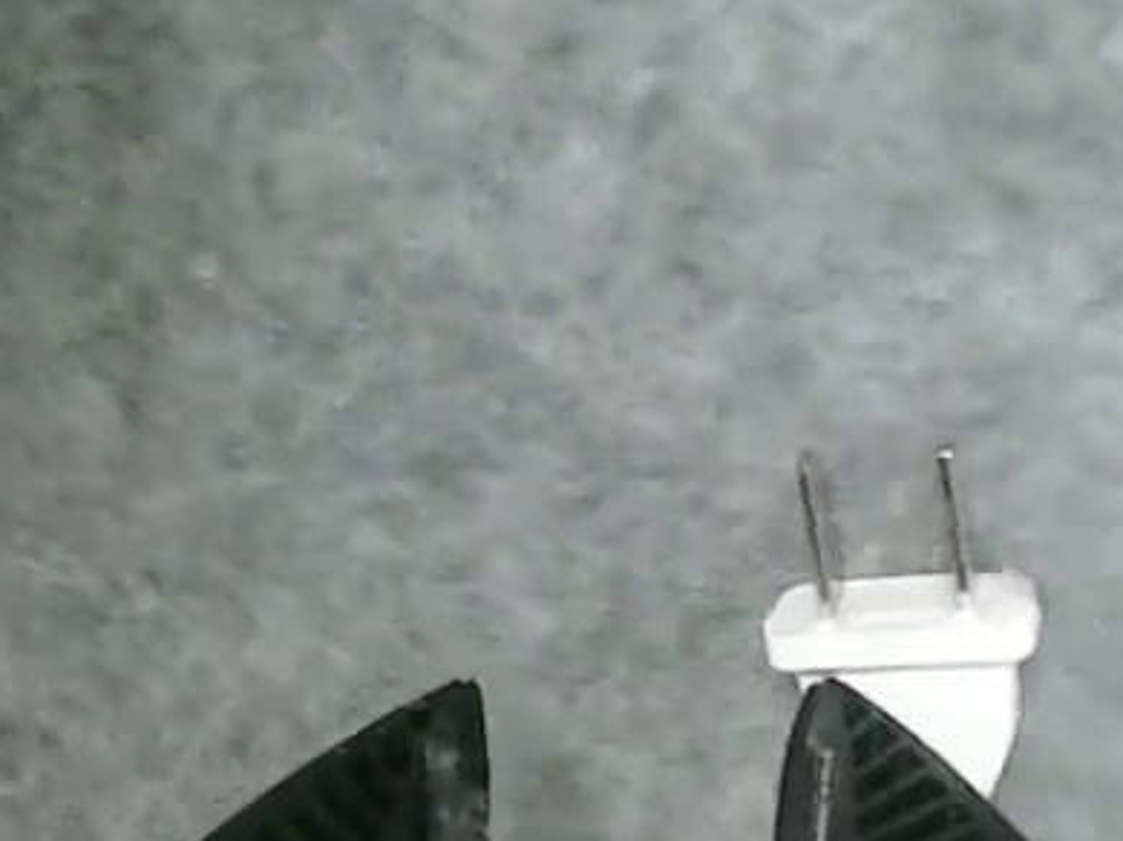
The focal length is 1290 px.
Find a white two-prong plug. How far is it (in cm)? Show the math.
Position in the image: (934, 646)
Opposite edges: (799, 586), (1038, 637)
Apparent span = sqrt((1038 - 799)^2 + (637 - 586)^2) = 244 px
Real span ≈ 2.3 cm
Distance = focal length * real span / apparent span = 1290 * 2.3 / 244 = 12.2 cm
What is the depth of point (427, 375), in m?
0.136
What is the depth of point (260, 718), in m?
0.150
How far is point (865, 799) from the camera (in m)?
0.104
